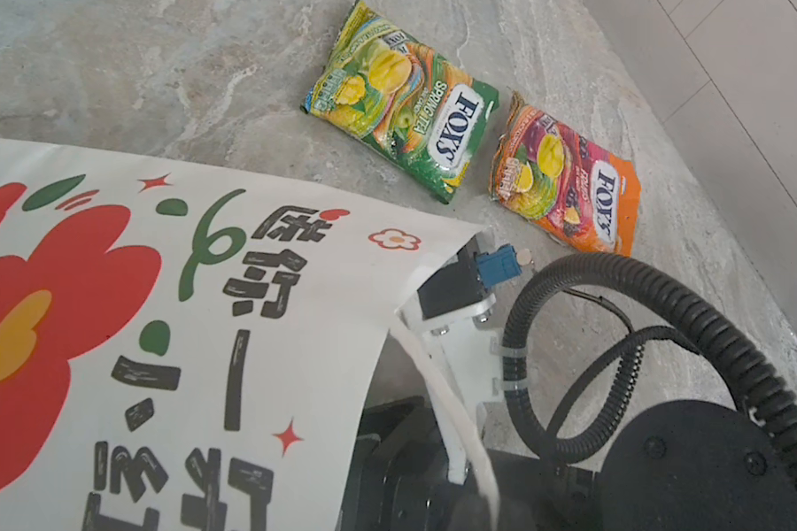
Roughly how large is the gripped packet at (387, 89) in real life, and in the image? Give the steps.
Physical span ≈ 15.3 cm
Opposite edges: (331, 53), (477, 149)
Span in pixels = √((477 - 331)² + (149 - 53)²) = 175 px
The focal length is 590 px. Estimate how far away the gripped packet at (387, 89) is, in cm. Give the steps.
Distance from the camera = focal length · physical span / span in pixels = 590 · 15.3 / 175 = 51.6 cm
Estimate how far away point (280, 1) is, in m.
0.541
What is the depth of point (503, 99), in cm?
61.6
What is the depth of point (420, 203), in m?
0.511
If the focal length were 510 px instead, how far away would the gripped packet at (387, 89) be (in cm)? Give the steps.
Distance from the camera = focal length · physical span / span in pixels = 510 · 15.3 / 175 = 44.6 cm
